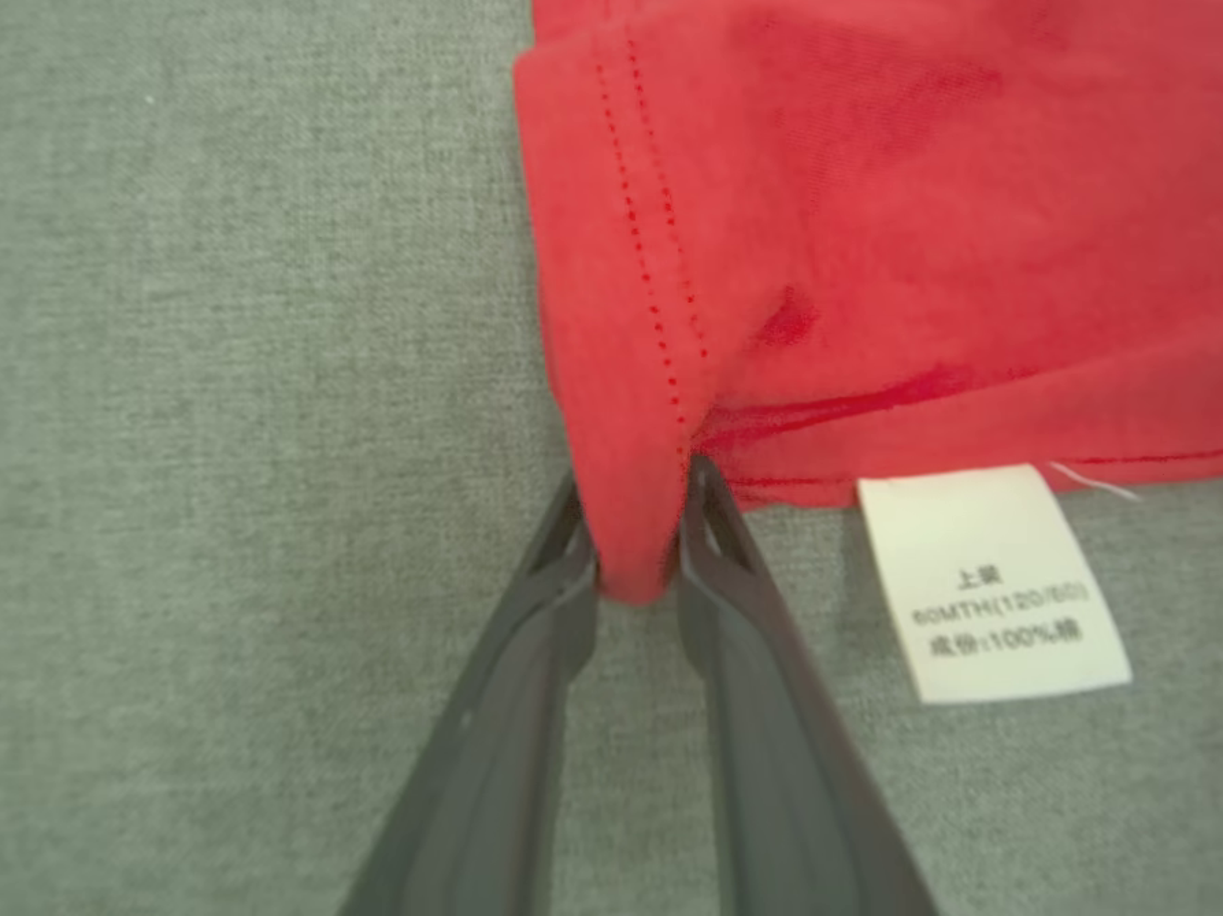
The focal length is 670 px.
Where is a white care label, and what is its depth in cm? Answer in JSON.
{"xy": [997, 582], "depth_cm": 8.7}
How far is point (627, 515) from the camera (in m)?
0.083
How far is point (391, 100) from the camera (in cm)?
10.5
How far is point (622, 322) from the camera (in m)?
0.086
